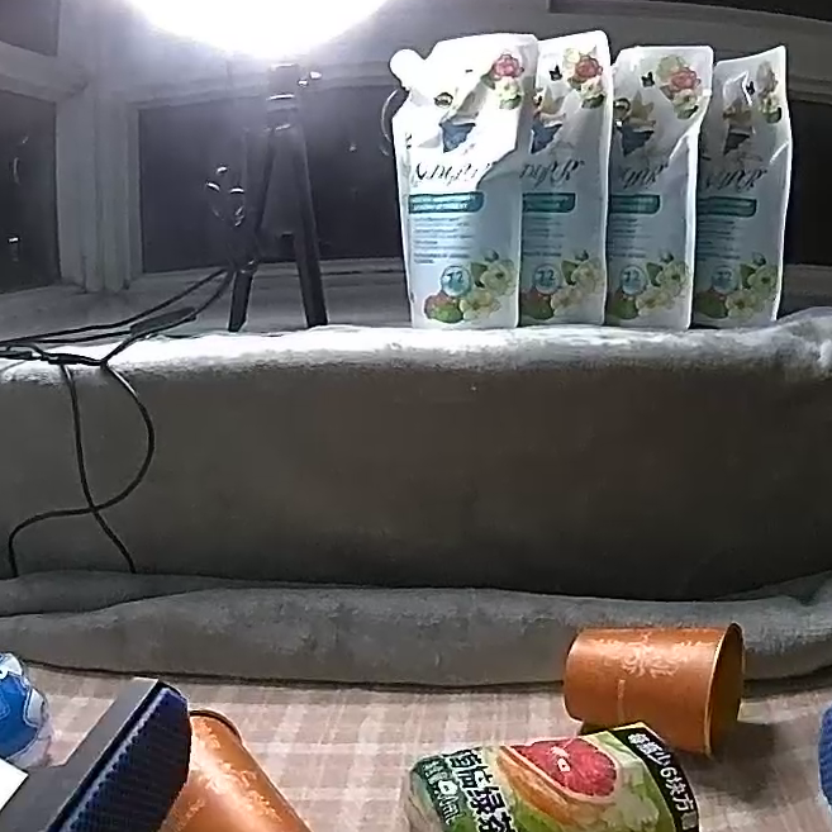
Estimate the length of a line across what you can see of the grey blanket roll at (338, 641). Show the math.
Physical size ≈ 6.1 cm
Edge pixels: (338, 586), (338, 686)
Size in pixels = 686 - 586 = 100 px
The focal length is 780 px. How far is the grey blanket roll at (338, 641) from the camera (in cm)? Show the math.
Depth = focal length * physical size / size in pixels = 780 * 6.1 / 100 = 47.6 cm
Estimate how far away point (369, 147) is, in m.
1.151
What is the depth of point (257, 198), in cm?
49.9
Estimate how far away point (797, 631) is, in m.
0.430
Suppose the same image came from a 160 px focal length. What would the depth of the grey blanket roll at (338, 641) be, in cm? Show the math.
Depth = focal length * physical size / size in pixels = 160 * 6.1 / 100 = 9.8 cm
